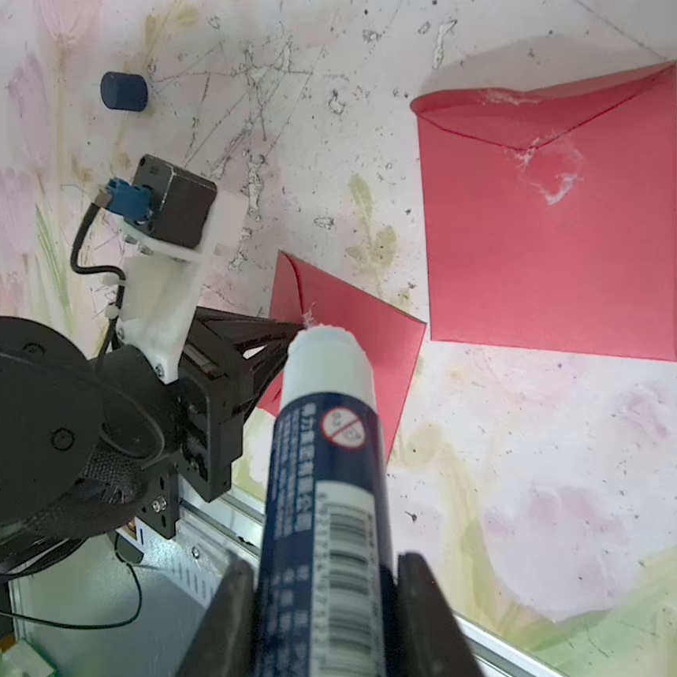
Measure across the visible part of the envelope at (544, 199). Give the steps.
True size ≈ 10.8 cm
Edge pixels: (544, 89), (546, 349)
Apparent size = √((546 − 544)² + (349 − 89)²) = 260 px
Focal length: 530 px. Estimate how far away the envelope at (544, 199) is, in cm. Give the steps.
Distance from the camera = focal length × true size ÷ apparent size = 530 × 10.8 ÷ 260 = 22.0 cm
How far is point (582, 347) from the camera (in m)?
0.237
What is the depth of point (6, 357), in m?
0.165
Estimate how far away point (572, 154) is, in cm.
22.5
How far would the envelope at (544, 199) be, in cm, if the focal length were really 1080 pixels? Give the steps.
Distance from the camera = focal length × true size ÷ apparent size = 1080 × 10.8 ÷ 260 = 44.9 cm
